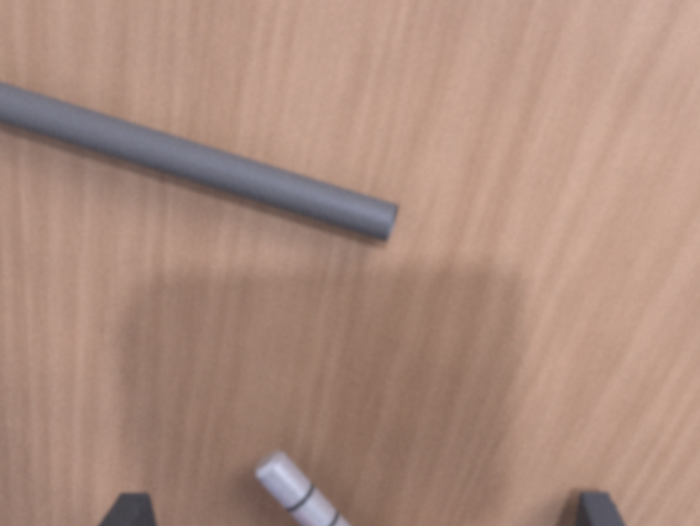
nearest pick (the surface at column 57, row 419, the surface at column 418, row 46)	The surface at column 418, row 46.
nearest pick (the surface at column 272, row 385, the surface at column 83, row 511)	The surface at column 272, row 385.
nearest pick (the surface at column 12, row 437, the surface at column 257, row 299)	The surface at column 257, row 299.
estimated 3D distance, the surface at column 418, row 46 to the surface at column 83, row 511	11.9 cm.
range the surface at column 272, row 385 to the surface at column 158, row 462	3.3 cm.
